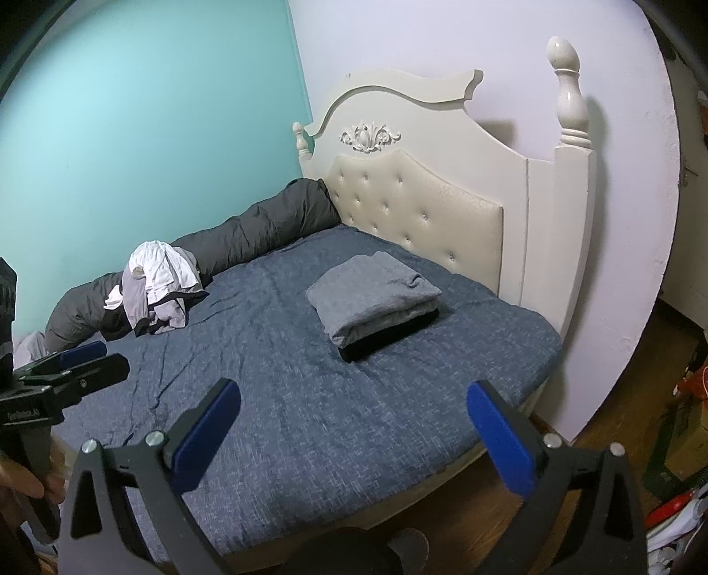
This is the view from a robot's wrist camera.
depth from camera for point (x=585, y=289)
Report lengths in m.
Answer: 0.443 m
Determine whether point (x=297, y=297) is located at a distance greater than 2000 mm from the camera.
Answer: no
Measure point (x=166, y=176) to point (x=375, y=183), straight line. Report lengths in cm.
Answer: 112.8 cm
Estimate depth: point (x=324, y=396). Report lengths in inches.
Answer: 18.2 in
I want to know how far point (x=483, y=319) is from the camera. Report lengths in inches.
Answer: 20.4 in
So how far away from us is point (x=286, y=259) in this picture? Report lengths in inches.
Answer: 42.4 in
